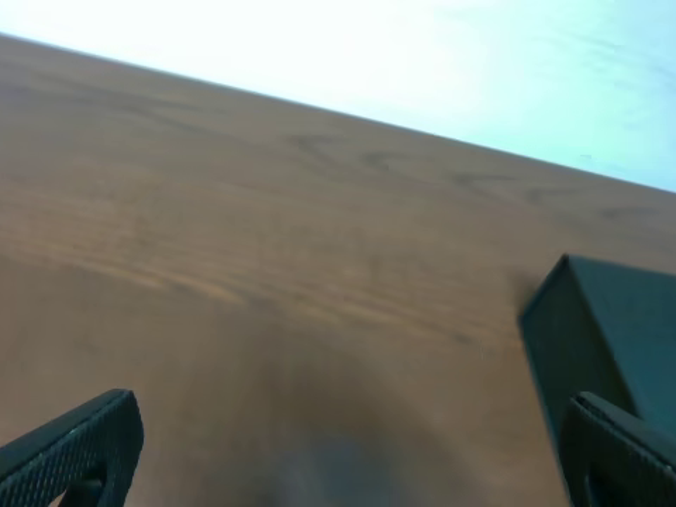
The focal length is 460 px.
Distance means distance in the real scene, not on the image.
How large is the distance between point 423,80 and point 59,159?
0.429m

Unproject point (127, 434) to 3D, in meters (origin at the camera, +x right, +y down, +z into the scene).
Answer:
(-0.042, 0.036, 0.092)

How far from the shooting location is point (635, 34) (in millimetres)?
545

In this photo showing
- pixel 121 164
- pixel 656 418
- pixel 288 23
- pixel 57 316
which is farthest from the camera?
pixel 288 23

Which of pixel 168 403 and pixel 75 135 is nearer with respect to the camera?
pixel 168 403

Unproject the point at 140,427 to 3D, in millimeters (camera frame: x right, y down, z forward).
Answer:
(-43, 38, 99)

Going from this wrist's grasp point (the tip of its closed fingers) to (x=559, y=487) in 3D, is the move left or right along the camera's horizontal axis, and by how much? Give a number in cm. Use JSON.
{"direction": "right", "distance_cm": 14.4}

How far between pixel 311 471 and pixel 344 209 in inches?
10.19

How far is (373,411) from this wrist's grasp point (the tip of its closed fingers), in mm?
224

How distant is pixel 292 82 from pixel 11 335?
0.443m

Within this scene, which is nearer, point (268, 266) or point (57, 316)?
point (57, 316)

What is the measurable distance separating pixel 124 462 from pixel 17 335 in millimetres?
258

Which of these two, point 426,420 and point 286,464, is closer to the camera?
point 286,464

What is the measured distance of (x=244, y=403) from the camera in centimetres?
29.1

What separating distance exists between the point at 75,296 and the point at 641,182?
74.5cm

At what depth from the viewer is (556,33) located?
0.550m

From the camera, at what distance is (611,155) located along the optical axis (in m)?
0.649

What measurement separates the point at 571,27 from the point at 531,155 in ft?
0.567

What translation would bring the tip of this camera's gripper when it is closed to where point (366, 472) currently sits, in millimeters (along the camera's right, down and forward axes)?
(17, 99, 180)

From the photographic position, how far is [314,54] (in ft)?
1.899

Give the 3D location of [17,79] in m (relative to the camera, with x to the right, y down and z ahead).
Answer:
(-0.352, -0.191, 0.504)

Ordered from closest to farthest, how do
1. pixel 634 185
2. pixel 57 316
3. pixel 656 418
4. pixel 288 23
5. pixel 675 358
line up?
1. pixel 656 418
2. pixel 675 358
3. pixel 57 316
4. pixel 288 23
5. pixel 634 185

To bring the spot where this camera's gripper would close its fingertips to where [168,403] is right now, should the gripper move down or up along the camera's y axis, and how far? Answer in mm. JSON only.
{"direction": "down", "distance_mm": 58}

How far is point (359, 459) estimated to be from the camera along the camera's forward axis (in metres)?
0.280

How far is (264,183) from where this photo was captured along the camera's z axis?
0.463 meters

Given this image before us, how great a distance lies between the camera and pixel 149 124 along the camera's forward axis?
0.494 m

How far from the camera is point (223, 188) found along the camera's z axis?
444 mm
